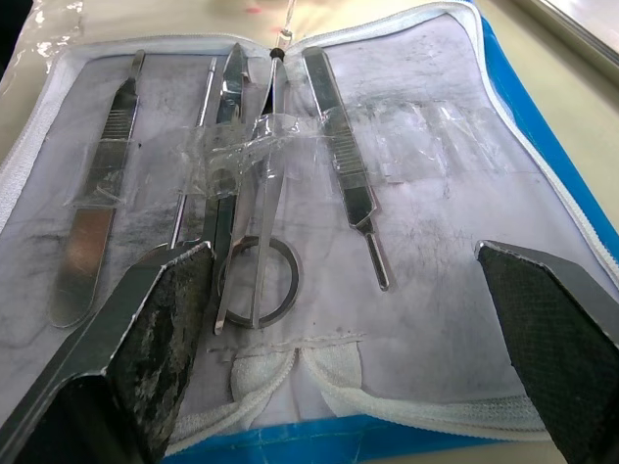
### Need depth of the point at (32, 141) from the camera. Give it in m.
0.134m

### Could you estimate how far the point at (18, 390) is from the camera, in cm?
8.8cm

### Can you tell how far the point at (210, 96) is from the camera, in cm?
14.5cm

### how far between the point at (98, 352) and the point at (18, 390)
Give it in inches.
2.0in

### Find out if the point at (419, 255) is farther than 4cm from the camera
yep

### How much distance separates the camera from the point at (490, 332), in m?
0.095m

